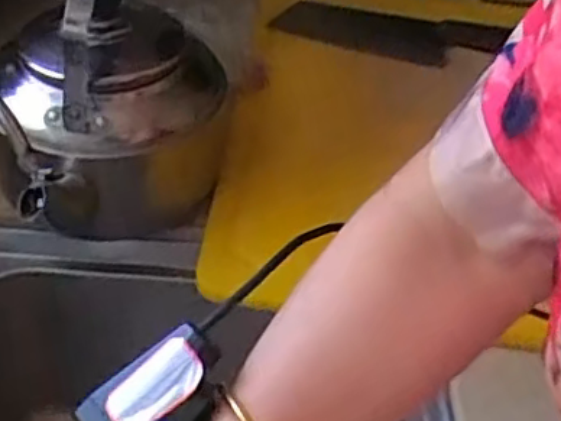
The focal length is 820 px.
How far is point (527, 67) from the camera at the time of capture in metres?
0.316

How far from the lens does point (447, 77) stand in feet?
2.614

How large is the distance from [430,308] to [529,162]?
7.8cm

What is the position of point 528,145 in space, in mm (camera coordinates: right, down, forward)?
(94, -25, 316)

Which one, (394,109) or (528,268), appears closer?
(528,268)

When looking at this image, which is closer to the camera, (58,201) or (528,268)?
(528,268)

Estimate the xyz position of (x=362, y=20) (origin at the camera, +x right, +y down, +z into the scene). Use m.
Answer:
(0.089, -0.207, 0.891)

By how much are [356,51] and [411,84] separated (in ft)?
0.262

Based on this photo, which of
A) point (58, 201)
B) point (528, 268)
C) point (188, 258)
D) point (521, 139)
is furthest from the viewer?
point (188, 258)

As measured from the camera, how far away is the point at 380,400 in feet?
1.194

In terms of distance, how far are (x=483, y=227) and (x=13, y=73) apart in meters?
0.411

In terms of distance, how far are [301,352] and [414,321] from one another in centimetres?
5.0

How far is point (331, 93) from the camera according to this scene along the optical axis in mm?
780

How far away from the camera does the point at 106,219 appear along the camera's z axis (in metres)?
0.578

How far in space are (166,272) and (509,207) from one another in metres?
0.374

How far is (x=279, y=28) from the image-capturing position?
0.858 meters

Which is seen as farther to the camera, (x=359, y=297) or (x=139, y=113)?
(x=139, y=113)

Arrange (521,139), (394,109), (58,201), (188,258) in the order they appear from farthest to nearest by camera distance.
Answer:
(394,109)
(188,258)
(58,201)
(521,139)

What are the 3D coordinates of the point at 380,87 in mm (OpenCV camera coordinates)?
(97, -119, 795)

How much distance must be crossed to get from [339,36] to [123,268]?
1.198ft

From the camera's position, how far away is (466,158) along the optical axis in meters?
0.340

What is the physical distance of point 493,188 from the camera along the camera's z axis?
1.102ft

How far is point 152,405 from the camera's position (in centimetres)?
36.0
